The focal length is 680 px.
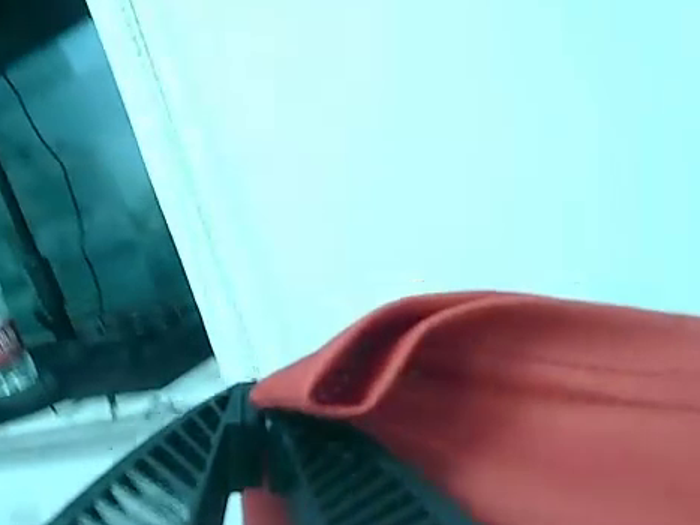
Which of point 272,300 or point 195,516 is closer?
point 195,516

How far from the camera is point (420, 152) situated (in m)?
0.513

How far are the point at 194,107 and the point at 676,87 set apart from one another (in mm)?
357

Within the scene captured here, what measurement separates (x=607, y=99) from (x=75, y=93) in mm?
908

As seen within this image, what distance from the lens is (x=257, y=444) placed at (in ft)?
0.396

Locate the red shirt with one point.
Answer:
(574, 431)

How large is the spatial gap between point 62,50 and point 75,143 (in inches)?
5.89

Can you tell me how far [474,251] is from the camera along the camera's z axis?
51.8 cm

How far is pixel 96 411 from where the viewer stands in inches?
30.31

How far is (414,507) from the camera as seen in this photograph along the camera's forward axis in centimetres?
9.4

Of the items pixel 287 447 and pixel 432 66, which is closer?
pixel 287 447

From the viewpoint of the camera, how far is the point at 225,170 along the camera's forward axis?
0.569m

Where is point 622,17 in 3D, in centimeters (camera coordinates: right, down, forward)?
(17.3, -15.6, 45.2)

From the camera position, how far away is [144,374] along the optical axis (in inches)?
30.68

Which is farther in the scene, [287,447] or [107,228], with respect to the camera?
[107,228]

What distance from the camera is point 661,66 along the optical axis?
45.1 cm

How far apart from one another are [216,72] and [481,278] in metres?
0.270

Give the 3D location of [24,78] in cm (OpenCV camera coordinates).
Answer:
(-53.8, -30.4, 110.0)
